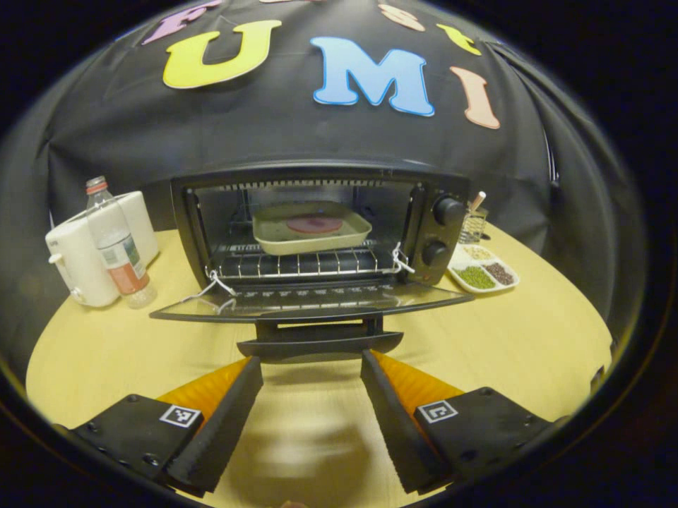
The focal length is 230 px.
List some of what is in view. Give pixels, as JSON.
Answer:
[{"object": "white appliance", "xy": [78, 265]}, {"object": "water bottle", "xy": [119, 243]}, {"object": "wire holder", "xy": [474, 225]}, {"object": "wooden table", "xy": [522, 339]}, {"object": "black electric oven", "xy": [315, 226]}, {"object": "beige tray", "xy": [276, 243]}]

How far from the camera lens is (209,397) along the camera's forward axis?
7.1 centimetres

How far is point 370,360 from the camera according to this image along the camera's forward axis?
0.397ft

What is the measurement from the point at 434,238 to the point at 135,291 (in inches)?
17.79

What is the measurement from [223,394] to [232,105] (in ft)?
2.068

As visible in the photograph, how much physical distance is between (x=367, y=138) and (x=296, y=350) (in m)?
0.587

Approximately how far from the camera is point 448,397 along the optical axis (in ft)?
0.241

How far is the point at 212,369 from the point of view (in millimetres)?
180

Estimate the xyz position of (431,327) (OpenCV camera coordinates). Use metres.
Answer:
(0.117, 0.100, 0.249)

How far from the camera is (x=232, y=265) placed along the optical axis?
258 millimetres

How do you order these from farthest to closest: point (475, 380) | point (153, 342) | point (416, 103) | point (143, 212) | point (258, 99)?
point (416, 103) → point (258, 99) → point (143, 212) → point (153, 342) → point (475, 380)

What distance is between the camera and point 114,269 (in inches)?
8.23

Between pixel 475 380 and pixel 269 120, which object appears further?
pixel 269 120

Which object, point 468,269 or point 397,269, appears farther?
point 468,269

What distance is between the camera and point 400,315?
0.270m

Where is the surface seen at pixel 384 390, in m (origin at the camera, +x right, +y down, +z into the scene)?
(0.025, 0.073, 0.089)

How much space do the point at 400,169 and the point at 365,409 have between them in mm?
266

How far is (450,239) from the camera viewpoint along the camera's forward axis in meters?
0.280
